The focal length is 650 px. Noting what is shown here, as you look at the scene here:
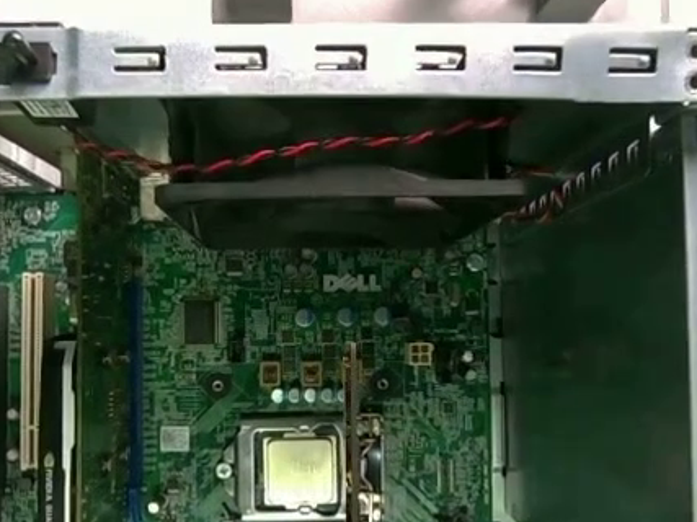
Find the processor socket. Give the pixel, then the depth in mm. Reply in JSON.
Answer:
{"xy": [293, 468], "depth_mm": 282}

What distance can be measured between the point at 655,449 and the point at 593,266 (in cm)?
6.4

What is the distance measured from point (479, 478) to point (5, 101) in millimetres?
245

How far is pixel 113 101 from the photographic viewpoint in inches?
5.73

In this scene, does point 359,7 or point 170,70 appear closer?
point 170,70

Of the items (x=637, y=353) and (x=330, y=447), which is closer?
(x=637, y=353)

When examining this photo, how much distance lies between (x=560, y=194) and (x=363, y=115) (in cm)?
11.3

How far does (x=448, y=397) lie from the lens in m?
0.30

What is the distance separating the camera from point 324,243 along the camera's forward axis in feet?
0.82

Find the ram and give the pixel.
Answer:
(353, 403)

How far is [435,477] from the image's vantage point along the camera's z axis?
293 mm

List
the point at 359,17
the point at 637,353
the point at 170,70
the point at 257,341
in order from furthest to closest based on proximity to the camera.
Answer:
the point at 359,17, the point at 257,341, the point at 637,353, the point at 170,70

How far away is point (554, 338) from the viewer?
0.25 m

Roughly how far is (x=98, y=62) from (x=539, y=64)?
0.10m

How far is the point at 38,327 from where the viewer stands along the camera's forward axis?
273 mm

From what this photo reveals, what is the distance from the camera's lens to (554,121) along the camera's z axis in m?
0.17

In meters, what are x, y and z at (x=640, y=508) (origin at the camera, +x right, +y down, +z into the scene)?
(0.082, 0.070, 0.181)

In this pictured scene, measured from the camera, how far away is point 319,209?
192mm

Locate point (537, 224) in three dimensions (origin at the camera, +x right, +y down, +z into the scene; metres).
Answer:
(0.076, -0.014, 0.267)
